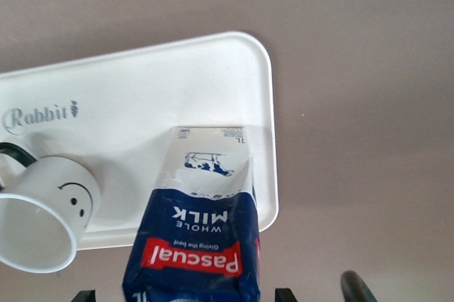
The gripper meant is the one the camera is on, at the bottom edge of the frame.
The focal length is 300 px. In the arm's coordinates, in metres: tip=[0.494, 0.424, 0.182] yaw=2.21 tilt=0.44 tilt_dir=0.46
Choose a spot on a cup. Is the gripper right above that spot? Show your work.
Cup: pixel (30, 222)
Going straight down, the gripper lands at: (185, 293)
Error right in the picture ~ -0.181 m
Error up in the picture ~ -0.057 m (measured parallel to the ground, though from here the point appears above the landing spot)
Picture right, in the arm's axes = (cos(yaw), sin(yaw)) = (cos(2.21), sin(2.21)) = (-0.597, 0.803)
Picture up, in the arm's axes = (-sin(yaw), cos(yaw)) = (-0.803, -0.597)
Move = error right * picture right + error up * picture up = -0.181 * (-0.597, 0.803) + (-0.057) * (-0.803, -0.597) = (0.154, -0.111) m
Target = tip + move = (0.494, 0.424) + (0.154, -0.111) = (0.648, 0.313) m
Distance to move = sqrt(0.154**2 + (-0.111)**2) = 0.190 m
Lined up (within 0.02 m)? 0.190 >= 0.02, so no
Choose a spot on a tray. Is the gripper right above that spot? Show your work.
Tray: pixel (105, 111)
Going straight down, the gripper lands at: (185, 293)
Error right in the picture ~ -0.101 m
Error up in the picture ~ 0.043 m
Picture right, in the arm's axes = (cos(yaw), sin(yaw)) = (cos(2.21), sin(2.21)) = (-0.597, 0.803)
Picture up, in the arm's axes = (-sin(yaw), cos(yaw)) = (-0.803, -0.597)
Move = error right * picture right + error up * picture up = -0.101 * (-0.597, 0.803) + 0.043 * (-0.803, -0.597) = (0.026, -0.107) m
Target = tip + move = (0.494, 0.424) + (0.026, -0.107) = (0.520, 0.317) m
Distance to move = sqrt(0.026**2 + (-0.107)**2) = 0.110 m
Lined up (within 0.02 m)? 0.110 >= 0.02, so no
